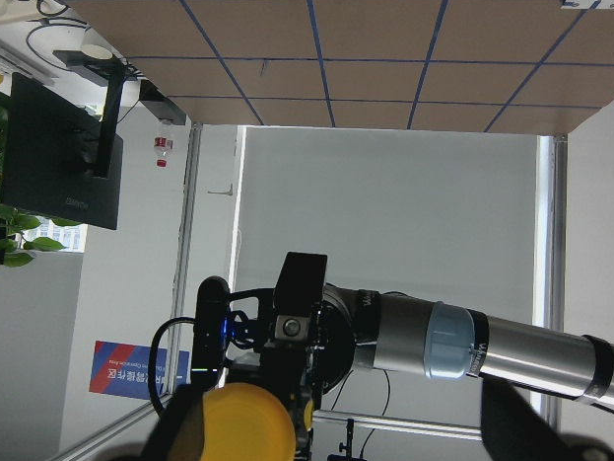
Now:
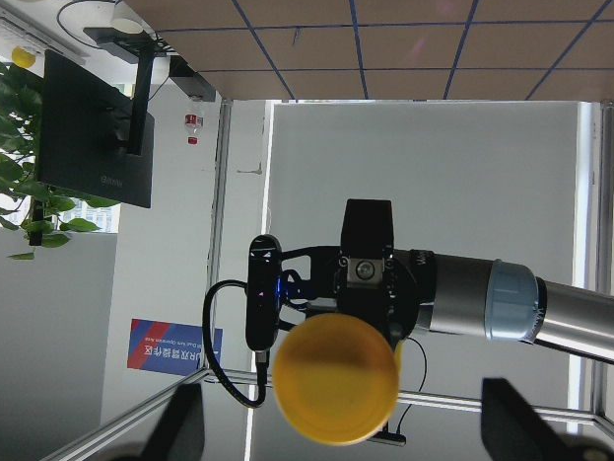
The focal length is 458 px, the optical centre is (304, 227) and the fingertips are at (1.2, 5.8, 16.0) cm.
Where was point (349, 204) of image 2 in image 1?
[287, 258]
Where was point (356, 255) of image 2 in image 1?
[285, 311]
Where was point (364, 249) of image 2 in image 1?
[295, 303]
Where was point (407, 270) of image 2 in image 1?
[344, 317]
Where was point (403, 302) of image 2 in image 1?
[339, 347]
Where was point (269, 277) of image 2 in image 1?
[216, 319]
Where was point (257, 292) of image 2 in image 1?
[204, 333]
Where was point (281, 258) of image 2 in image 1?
[229, 299]
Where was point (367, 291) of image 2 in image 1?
[289, 350]
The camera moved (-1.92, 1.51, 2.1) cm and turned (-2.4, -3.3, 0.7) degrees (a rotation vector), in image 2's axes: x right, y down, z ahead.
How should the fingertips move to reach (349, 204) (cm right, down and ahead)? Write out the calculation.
In image 1: (287, 258)
Lens distortion: small
With the camera's turn undone = (287, 258) rotated by (2.4, 3.3, -0.7) degrees = (314, 239)
Parallax in x = 314 - 349 = -35 px
Pixels from centre = 314 - 304 = 10 px
Depth = (focal length * move right - pixels from centre * move ahead) / parallax = (458 * (-1.92) - 10 * 2.1) / (-35) = (-879.36 - 21) / (-35) = -900.36 / (-35) = 25.7 cm
Right of the camera = (x - centre x) * depth / focal length = (349 - 304) * 25.7 / 458 = 2.5 cm
Down from the camera = (y - centre y) * depth / focal length = (204 - 227) * 25.7 / 458 = -1.3 cm
Offset = (right, down, depth) - fingertips = (2.5, -1.3, 25.7) - (1.2, 5.8, 16.0) = (1.3, -7.1, 9.7) cm
Is that point where the fingertips would close? no
